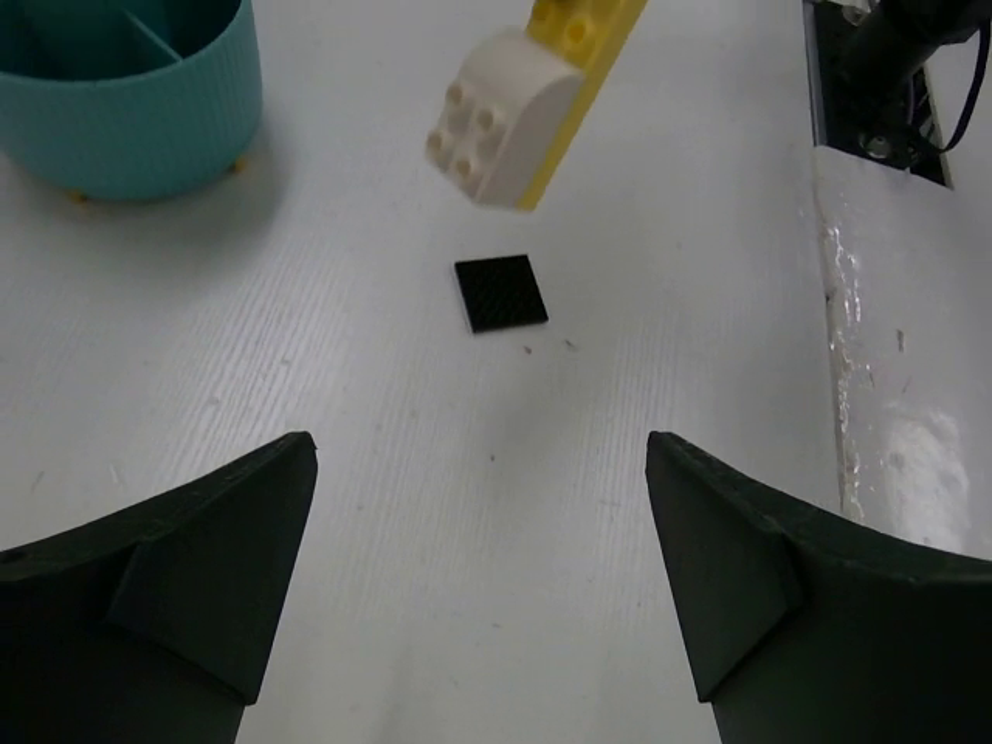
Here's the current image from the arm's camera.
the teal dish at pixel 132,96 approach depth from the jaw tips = 18.8 cm
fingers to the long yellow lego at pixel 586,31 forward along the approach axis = 11.6 cm
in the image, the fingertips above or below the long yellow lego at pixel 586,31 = Below
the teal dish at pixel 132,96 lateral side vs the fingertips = Left
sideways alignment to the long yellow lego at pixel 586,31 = 3.2 cm to the right
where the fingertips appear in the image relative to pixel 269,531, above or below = Above
